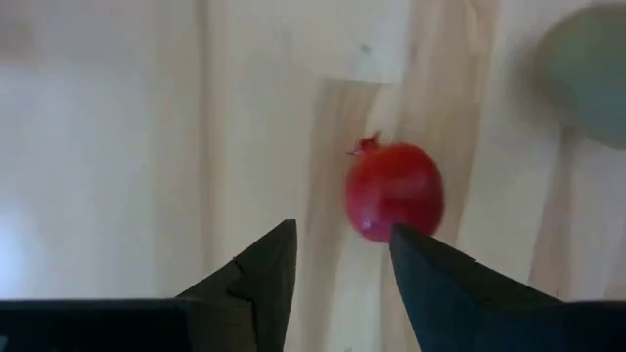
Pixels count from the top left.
Would you need to slide right to line up with the small red fruit? Return a boolean.
=> True
